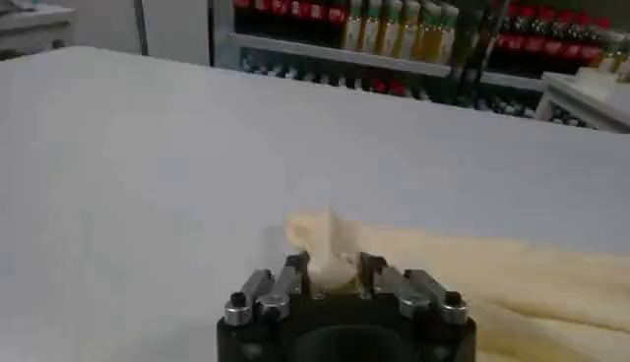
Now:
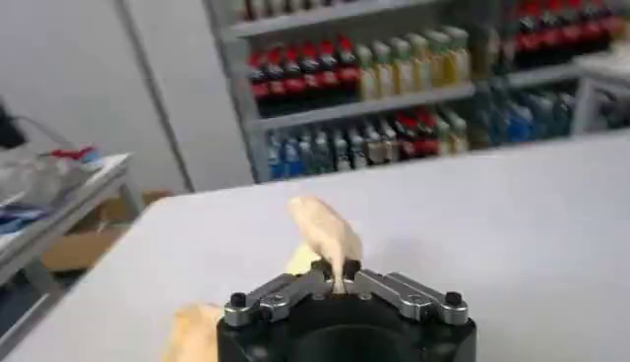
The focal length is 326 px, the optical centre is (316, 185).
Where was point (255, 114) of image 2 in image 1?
[230, 26]
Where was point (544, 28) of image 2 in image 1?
[530, 33]
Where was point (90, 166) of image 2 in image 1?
[22, 3]
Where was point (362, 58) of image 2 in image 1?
[352, 4]
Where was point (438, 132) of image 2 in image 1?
hidden
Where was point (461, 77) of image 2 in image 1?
[441, 57]
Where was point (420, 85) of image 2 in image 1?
[401, 51]
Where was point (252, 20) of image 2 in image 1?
out of view
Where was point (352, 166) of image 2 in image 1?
hidden
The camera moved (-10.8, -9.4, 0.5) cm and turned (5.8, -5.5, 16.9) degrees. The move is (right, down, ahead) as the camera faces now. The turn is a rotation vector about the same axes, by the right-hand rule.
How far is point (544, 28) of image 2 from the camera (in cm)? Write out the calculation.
Match in image 1: (530, 33)
Lens distortion: small
Without the rotation = (530, 33) rotated by (-5.8, 5.5, -16.9) degrees = (514, 4)
Parallax in x = 514 - 544 = -30 px
Pixels from centre = 514 - 316 = 198 px
Depth = (focal length * move right - pixels from centre * move ahead) / parallax = (326 * (-10.8) - 198 * 0.5) / (-30) = (-3520.8 - 99) / (-30) = -3619.8 / (-30) = 120.7 cm
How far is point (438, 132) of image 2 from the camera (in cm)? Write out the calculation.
Match in image 1: hidden, so can't triangulate
Depth: about 135.8 cm
